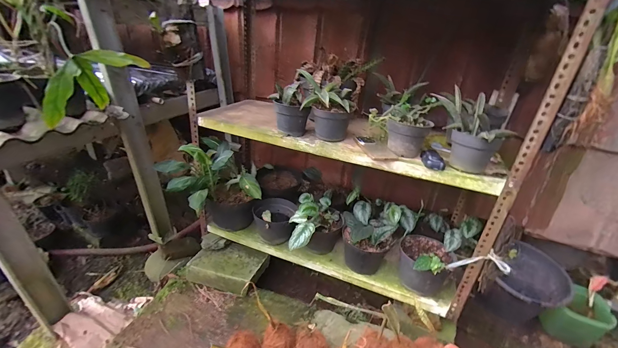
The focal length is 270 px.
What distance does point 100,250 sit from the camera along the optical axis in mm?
1223

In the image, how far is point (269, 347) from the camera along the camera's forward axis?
2.720 ft

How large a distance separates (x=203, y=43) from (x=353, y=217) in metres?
1.14

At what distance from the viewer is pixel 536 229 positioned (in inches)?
44.10

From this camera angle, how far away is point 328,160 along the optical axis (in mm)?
1387

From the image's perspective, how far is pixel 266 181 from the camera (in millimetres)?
1186

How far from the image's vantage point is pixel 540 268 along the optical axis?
1.05 metres

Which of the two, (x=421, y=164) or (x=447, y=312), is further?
(x=447, y=312)

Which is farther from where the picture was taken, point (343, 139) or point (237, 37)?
point (237, 37)

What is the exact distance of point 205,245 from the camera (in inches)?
43.53

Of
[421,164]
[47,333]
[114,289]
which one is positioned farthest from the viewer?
[114,289]

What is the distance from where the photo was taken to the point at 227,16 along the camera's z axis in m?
1.27

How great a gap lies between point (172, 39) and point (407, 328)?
116.2 cm

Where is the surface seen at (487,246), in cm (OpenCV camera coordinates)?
(47.8, 19.4, 73.4)

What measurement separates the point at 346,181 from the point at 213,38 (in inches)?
36.14

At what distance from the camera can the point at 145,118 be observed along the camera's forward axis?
1017 mm

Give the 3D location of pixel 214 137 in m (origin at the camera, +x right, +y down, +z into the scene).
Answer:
(-0.344, -0.135, 1.002)

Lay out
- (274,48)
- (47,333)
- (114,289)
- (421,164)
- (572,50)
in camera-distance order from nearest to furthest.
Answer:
(572,50) < (421,164) < (47,333) < (114,289) < (274,48)

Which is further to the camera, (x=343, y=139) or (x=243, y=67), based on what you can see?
(x=243, y=67)

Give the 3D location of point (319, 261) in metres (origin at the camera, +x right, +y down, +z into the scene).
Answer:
(0.037, 0.325, 1.018)

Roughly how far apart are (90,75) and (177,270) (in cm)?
78.2

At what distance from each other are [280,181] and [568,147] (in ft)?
3.50

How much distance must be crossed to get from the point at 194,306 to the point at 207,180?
46.4cm
